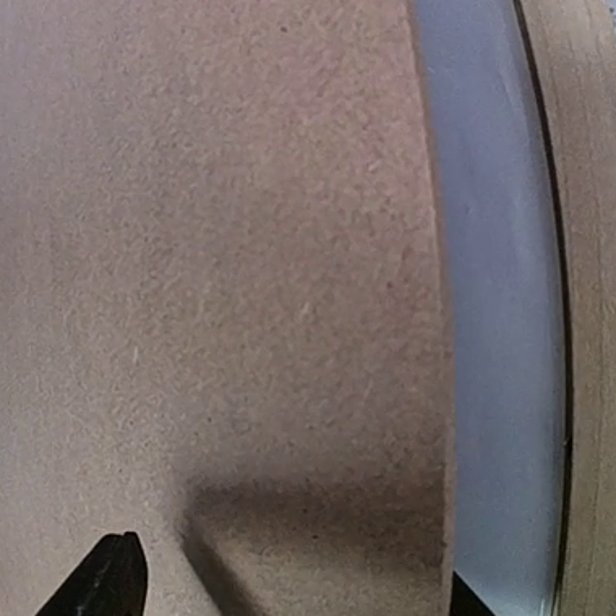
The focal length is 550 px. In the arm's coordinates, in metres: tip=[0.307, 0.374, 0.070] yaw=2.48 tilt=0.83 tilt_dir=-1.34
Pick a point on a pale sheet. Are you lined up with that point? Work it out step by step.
Pale sheet: pixel (483, 297)
Where the gripper would land if it went straight down: (258, 558)
Gap right in the image ≈ 0.026 m
Gap up in the image ≈ 0.047 m
Image right, in the arm's axes = (cos(yaw), sin(yaw)) = (cos(2.48), sin(2.48)) = (-0.789, 0.614)
Image up, in the arm's axes = (-sin(yaw), cos(yaw)) = (-0.614, -0.789)
Move = gap right × image right + gap up × image up = 0.026 × (-0.789, 0.614) + 0.047 × (-0.614, -0.789) = (-0.049, -0.021) m
Target = tip + move = (0.307, 0.374) + (-0.049, -0.021) = (0.258, 0.353) m
Length of the move = √((-0.049)² + (-0.021)²) = 0.053 m
Lined up (within 0.02 m)? 0.053 ≥ 0.02, so no
